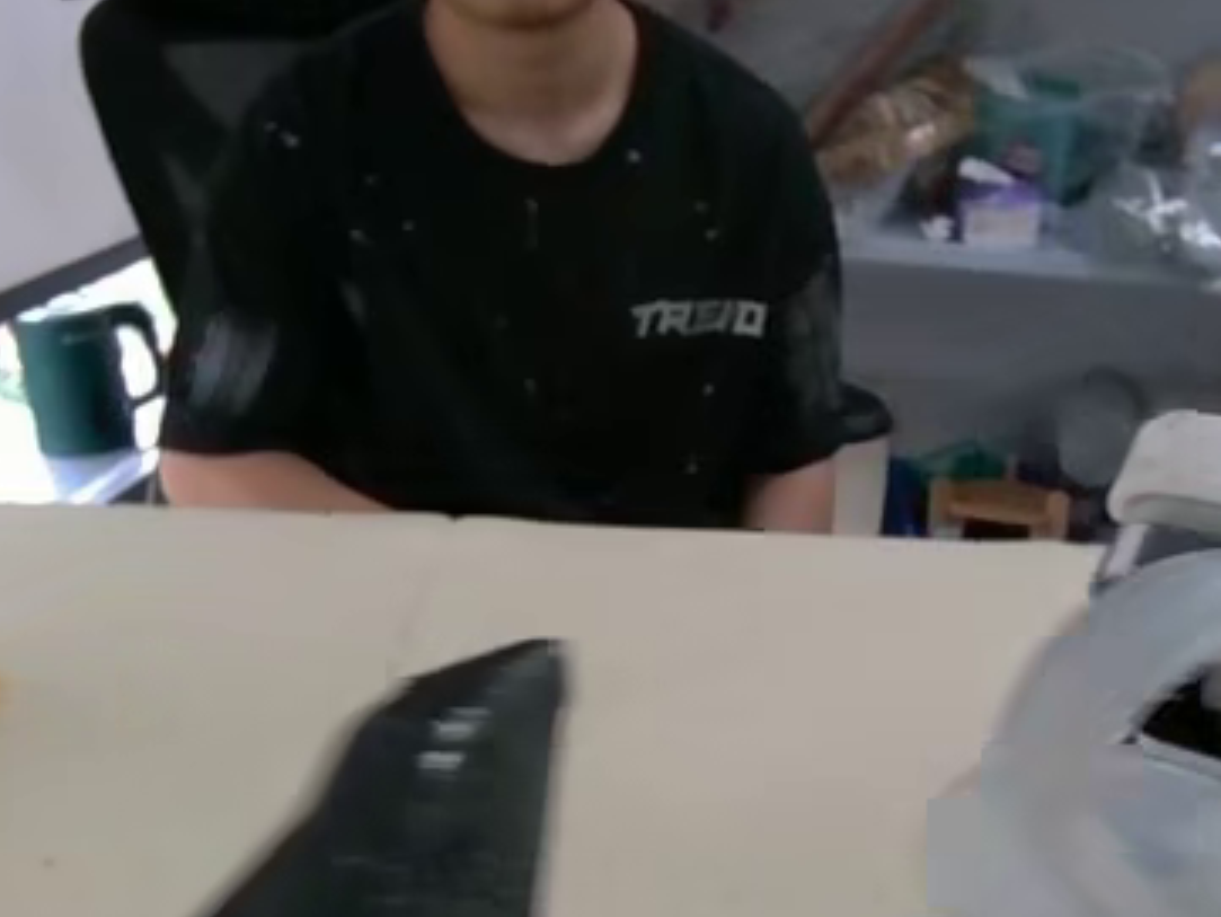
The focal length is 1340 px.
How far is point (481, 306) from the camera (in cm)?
90.0
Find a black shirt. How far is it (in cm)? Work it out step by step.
Location: (475, 329)
Opposite edges: (199, 240), (837, 280)
Size in pixels = √((837 − 199)² + (280 − 240)²) = 639 px
Actual size ≈ 44.2 cm
Distance from the camera = focal length × actual size / size in pixels = 1340 × 44.2 / 639 = 92.7 cm
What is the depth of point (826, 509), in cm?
106.3
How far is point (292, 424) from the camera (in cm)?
90.3
